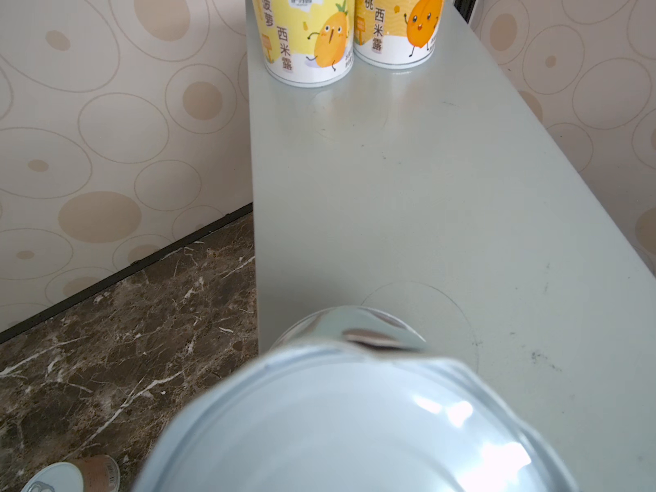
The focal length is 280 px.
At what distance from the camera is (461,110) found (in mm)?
200

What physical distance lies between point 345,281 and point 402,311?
1.26 inches

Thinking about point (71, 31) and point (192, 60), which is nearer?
point (71, 31)

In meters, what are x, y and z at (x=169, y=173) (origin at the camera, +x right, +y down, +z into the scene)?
(-0.271, -0.117, 0.500)

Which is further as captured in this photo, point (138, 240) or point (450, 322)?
point (138, 240)

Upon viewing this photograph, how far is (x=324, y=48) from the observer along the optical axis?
0.20 metres

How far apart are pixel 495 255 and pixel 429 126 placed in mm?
101

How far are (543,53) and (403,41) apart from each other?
1.559ft

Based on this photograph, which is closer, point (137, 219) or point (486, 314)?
point (486, 314)

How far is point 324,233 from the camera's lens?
157 mm

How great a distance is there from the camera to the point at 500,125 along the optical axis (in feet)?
0.62

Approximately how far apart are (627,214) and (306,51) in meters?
0.65

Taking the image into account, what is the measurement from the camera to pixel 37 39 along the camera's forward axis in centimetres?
31.5

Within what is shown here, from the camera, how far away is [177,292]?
0.53m

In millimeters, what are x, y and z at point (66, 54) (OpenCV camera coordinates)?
(-291, -201, 334)

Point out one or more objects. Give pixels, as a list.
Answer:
- pale-blue can (352, 425)

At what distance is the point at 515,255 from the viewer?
144 millimetres

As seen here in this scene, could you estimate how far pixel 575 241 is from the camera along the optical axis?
0.476 ft
